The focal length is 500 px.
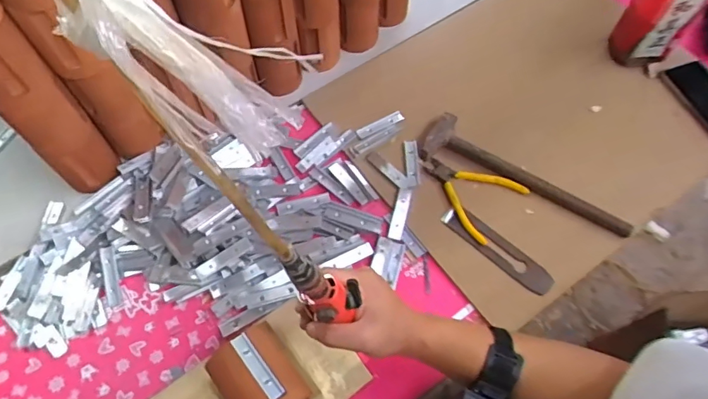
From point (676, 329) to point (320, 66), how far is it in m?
0.90

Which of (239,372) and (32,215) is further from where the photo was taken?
(32,215)

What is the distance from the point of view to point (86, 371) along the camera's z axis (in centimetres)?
61.7

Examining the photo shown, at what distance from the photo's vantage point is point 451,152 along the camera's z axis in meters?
0.73

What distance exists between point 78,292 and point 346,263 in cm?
35.2

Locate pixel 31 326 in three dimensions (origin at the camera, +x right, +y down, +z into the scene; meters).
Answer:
(-0.406, 0.160, 0.628)

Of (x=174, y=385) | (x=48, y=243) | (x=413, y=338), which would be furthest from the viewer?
(x=48, y=243)

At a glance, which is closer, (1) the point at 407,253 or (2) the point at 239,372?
(2) the point at 239,372

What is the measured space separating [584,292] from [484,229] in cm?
70.9

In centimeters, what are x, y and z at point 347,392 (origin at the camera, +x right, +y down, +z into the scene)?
(-0.8, 23.3, 60.2)

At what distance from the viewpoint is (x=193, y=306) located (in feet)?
2.15

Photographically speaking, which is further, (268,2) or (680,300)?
(680,300)

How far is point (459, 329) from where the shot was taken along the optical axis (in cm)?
52.9

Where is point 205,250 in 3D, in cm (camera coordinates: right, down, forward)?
(-19.5, 6.7, 65.5)

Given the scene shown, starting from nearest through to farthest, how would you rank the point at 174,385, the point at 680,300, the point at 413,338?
the point at 413,338, the point at 174,385, the point at 680,300

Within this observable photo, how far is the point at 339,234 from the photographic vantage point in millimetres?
689

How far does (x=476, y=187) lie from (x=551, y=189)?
0.10 m

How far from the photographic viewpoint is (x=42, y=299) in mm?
642

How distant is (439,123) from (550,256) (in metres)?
0.25

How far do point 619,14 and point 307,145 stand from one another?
1.649ft

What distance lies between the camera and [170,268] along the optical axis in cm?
66.0

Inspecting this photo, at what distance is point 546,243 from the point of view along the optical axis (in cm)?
70.6

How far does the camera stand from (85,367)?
2.033 ft
